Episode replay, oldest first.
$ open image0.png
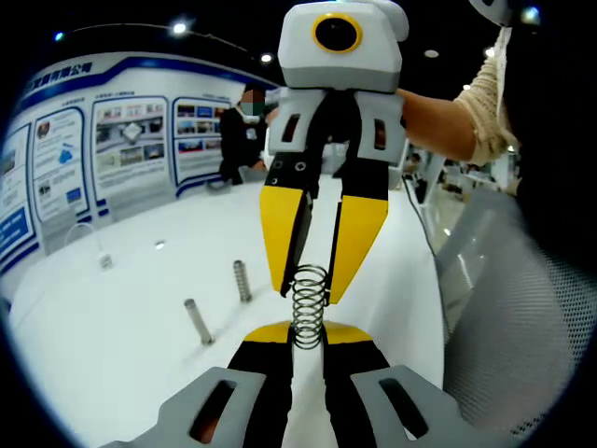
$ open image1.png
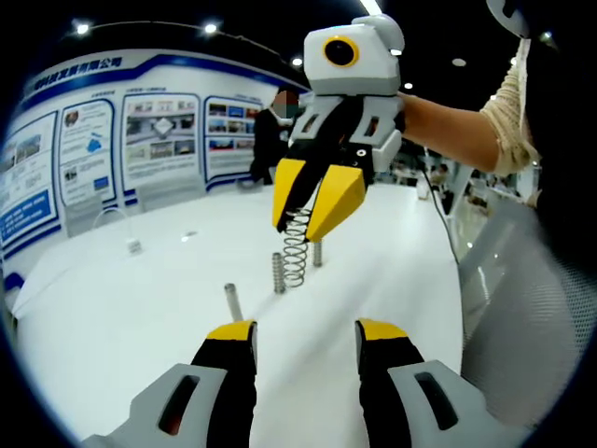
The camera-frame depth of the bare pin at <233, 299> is 17.7 centimeters.
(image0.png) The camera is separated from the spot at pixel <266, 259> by 34.5 centimeters.
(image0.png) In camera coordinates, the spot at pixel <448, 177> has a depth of 393.2 centimeters.
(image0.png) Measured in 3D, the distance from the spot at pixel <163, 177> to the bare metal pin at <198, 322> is 224.8 centimeters.
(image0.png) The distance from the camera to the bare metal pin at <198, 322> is 15.7 centimeters.
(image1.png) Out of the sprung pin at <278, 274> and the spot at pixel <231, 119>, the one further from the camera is the spot at pixel <231, 119>.
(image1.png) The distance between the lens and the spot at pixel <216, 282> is 27.5 centimeters.
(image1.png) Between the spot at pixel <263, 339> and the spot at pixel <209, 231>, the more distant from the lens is the spot at pixel <209, 231>.
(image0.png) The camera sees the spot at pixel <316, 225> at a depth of 49.5 centimeters.
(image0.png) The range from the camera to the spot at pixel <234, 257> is 35.2 centimeters.
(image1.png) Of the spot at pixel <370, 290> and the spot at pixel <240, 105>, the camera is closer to the spot at pixel <370, 290>.
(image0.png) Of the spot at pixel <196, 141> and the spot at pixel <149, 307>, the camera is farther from the spot at pixel <196, 141>.
